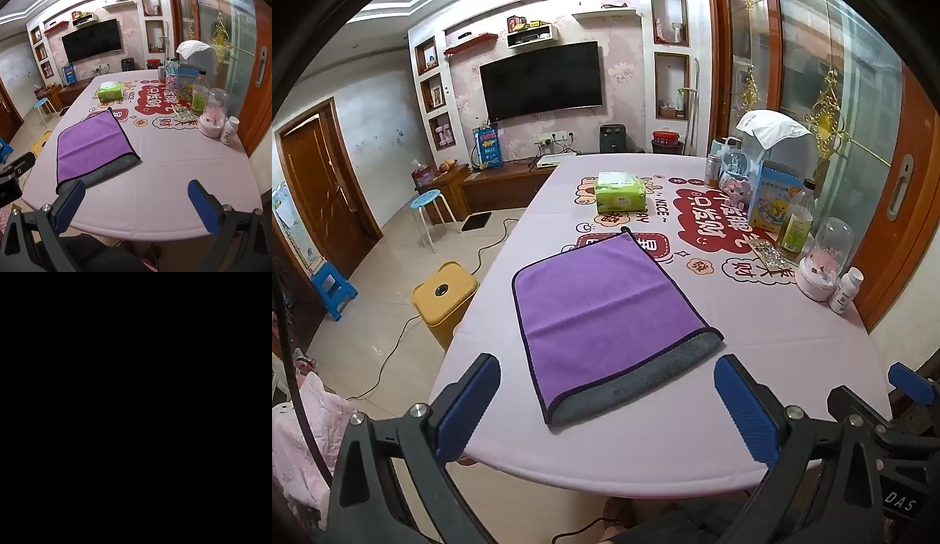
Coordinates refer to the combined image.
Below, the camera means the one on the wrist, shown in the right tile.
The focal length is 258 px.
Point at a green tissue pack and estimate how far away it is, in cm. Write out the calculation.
Position in the image: (621, 194)
Opposite edges: (594, 193), (645, 191)
Size in pixels = sqrt((645 - 594)**2 + (193 - 191)**2) = 51 px
Actual size ~ 13.4 cm
Depth = focal length * actual size / size in pixels = 258 * 13.4 / 51 = 67.8 cm
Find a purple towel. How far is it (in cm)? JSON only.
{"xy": [602, 310], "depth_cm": 44.8}
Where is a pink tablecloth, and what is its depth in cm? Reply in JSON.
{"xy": [752, 356], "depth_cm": 36.2}
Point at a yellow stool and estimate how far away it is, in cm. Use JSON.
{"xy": [443, 297], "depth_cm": 92.1}
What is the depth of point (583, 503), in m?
0.726
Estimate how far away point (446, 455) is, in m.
0.057
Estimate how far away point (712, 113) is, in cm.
137.7
